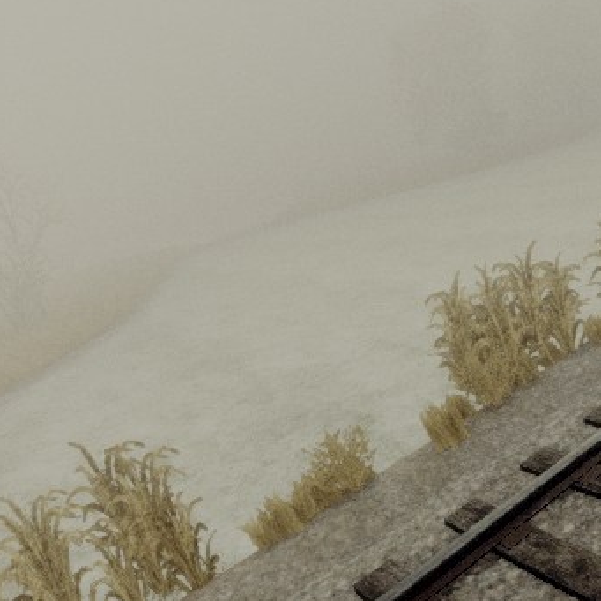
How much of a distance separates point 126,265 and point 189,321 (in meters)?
22.6

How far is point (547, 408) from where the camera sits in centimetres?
633

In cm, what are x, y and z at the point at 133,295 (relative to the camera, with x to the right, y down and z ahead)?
(-778, -15, 2701)

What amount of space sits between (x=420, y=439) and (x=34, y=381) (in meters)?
13.5

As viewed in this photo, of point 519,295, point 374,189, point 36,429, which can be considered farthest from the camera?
point 374,189

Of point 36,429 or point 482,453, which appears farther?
point 36,429

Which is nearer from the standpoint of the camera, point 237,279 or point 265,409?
point 265,409

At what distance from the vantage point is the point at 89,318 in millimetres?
23898

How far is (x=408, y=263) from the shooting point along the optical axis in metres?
19.5

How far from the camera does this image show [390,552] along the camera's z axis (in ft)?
15.0

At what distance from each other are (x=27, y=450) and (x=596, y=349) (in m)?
11.2

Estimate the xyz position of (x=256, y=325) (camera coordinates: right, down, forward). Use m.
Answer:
(-1.27, 0.79, 16.92)

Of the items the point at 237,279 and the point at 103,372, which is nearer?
the point at 103,372

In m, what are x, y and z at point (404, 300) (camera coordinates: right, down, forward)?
(2.85, 0.04, 15.20)

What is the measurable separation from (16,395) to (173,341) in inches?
180

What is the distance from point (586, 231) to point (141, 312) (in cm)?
1681

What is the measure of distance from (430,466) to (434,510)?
94 centimetres

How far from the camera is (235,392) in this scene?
12.0m

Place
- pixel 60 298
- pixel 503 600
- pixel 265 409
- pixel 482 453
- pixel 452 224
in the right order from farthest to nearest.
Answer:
pixel 60 298
pixel 452 224
pixel 265 409
pixel 482 453
pixel 503 600
